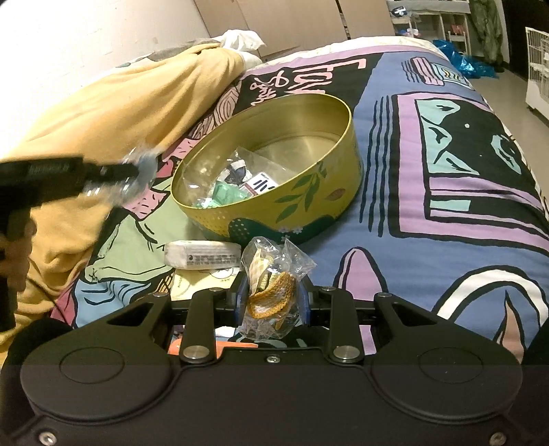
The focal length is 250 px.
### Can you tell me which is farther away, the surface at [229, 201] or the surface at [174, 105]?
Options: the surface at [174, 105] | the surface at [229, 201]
the surface at [174, 105]

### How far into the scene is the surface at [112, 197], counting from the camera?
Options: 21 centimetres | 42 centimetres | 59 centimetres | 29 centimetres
21 centimetres

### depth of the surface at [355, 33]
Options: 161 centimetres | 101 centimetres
161 centimetres

